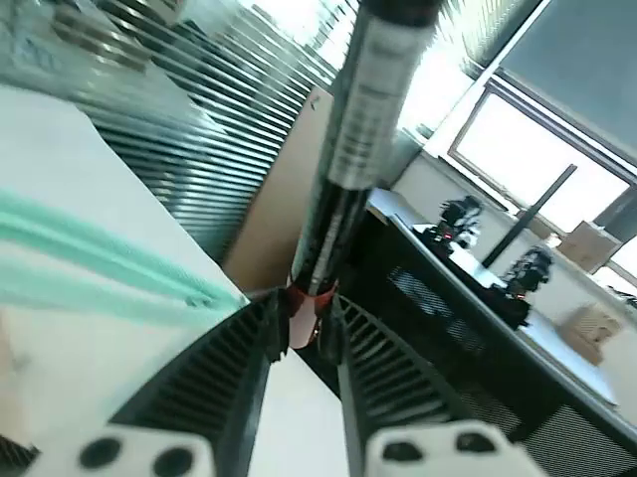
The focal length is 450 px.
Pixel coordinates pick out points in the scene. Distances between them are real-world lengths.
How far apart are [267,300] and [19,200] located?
467 millimetres

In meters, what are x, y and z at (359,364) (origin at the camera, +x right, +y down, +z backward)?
(0.008, 0.029, -0.105)

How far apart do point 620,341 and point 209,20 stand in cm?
202.3

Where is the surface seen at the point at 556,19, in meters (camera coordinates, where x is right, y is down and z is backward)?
(0.962, -0.922, -1.885)

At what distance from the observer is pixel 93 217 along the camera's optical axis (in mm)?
534

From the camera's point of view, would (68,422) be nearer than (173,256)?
Yes

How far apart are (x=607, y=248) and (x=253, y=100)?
1.659 m

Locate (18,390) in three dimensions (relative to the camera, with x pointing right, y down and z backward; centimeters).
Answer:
(-22.2, 10.9, -32.1)

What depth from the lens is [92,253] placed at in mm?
483

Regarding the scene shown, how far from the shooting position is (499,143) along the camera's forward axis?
2113 millimetres

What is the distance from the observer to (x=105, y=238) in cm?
51.5

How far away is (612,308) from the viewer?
76.13 inches

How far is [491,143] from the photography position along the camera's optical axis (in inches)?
83.73

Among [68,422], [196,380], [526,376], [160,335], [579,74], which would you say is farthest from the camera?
[579,74]

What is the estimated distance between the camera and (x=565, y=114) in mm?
1924

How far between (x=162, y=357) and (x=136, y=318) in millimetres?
51

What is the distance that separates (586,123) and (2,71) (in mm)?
2024

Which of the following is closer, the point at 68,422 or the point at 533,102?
the point at 68,422

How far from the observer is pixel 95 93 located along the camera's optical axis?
2.572 feet

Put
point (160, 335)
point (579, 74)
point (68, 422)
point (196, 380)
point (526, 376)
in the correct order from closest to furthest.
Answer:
point (196, 380) < point (68, 422) < point (160, 335) < point (526, 376) < point (579, 74)

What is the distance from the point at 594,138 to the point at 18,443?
2.151 m

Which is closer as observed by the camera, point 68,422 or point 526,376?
point 68,422

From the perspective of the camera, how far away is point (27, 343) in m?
0.354
